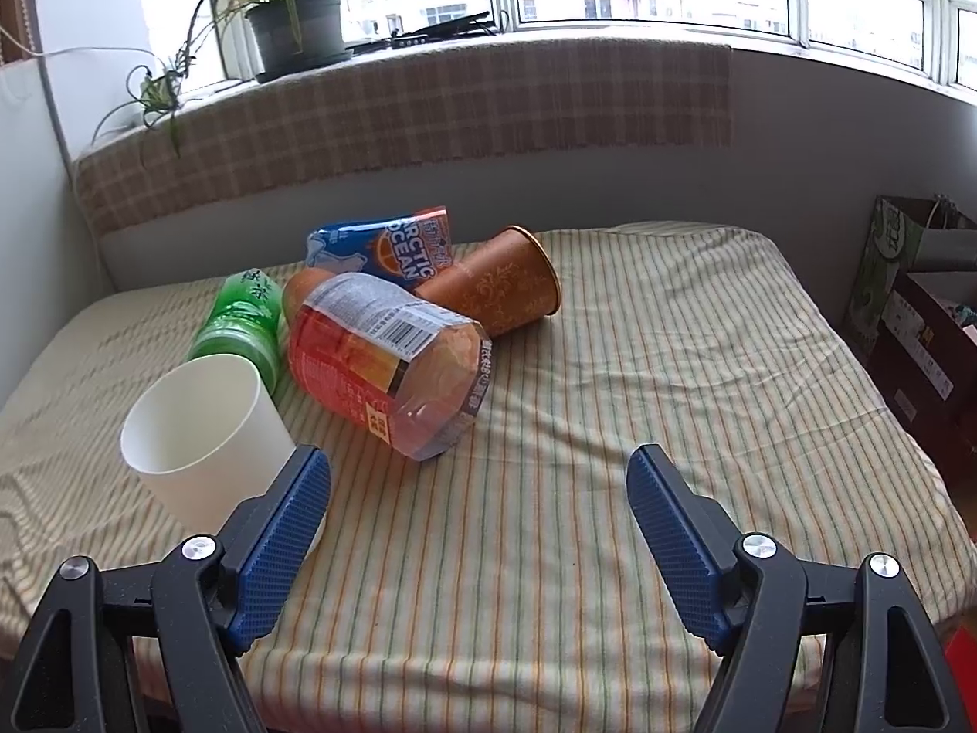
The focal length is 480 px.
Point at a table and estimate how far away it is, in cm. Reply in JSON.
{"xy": [642, 429], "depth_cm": 25.5}
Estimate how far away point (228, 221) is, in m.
0.564
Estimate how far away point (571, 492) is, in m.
0.231
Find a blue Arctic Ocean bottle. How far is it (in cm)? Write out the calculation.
Pixel: (379, 251)
Edges: (310, 267), (451, 245)
Apparent size = sqrt((451 - 310)**2 + (267 - 245)**2) = 143 px
Actual size ~ 11.8 cm
Depth = focal length * actual size / apparent size = 480 * 11.8 / 143 = 39.6 cm
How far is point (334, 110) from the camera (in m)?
0.490
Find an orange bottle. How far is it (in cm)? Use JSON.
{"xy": [379, 359], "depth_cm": 22.3}
